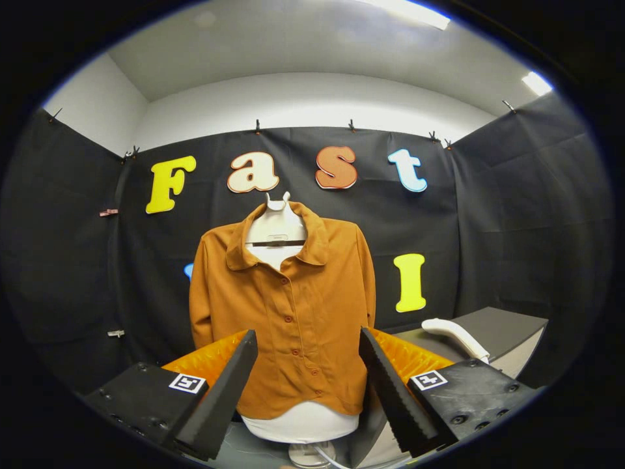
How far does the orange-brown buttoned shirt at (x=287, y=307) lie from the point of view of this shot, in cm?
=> 43.6 cm.
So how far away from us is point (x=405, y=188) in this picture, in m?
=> 1.021 m.
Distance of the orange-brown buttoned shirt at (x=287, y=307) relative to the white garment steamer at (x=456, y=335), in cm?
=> 43.2 cm.
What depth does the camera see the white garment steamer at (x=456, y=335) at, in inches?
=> 15.0 in.
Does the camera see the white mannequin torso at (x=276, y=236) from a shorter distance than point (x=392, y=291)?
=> Yep.
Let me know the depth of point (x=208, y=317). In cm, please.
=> 41.1 cm.
